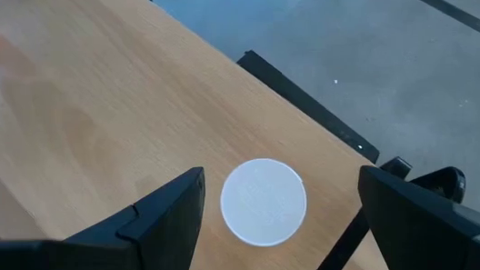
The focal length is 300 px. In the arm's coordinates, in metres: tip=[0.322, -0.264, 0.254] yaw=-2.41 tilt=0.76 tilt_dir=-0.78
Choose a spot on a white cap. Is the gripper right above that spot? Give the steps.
White cap: at (264, 198)
Going straight down, the gripper lands at: (283, 198)
Error right in the image ≈ -0.011 m
Error up in the image ≈ 0.000 m
Image right, in the arm's axes = (cos(yaw), sin(yaw)) = (cos(-2.41), sin(-2.41)) = (-0.744, -0.668)
Image up, in the arm's axes = (-sin(yaw), cos(yaw)) = (0.668, -0.744)
Move = error right × image right + error up × image up = -0.011 × (-0.744, -0.668) + 0.000 × (0.668, -0.744) = (0.008, 0.007) m
Goal = tip + move = (0.322, -0.264) + (0.008, 0.007) = (0.330, -0.257) m
Length of the move = √(0.008² + 0.007²) = 0.011 m
Lined up (within 0.02 m)? 0.011 < 0.02, so yes
